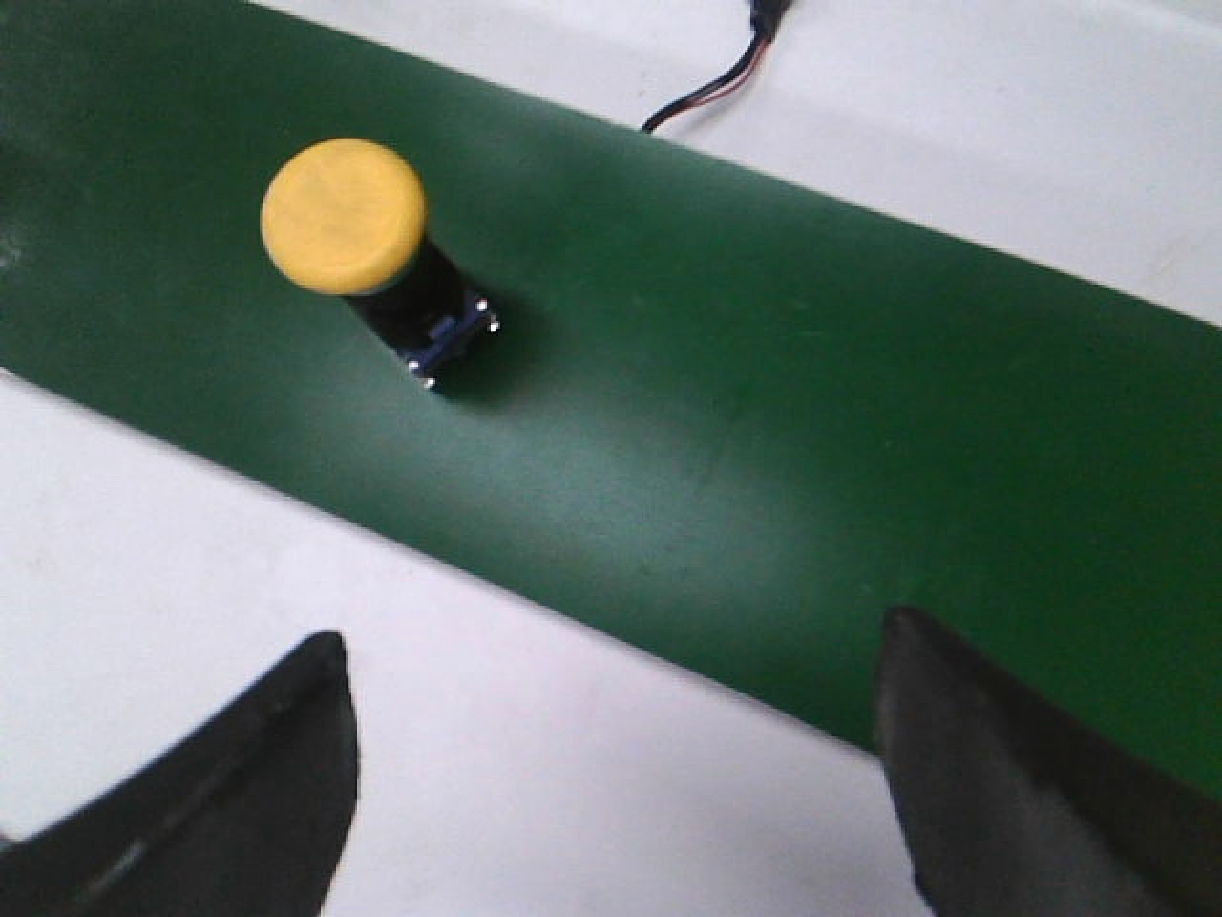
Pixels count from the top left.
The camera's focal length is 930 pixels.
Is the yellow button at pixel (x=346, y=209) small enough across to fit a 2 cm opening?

nope

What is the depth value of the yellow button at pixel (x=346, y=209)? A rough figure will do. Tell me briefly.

From the lens, the yellow button at pixel (x=346, y=209) is about 0.19 m away.

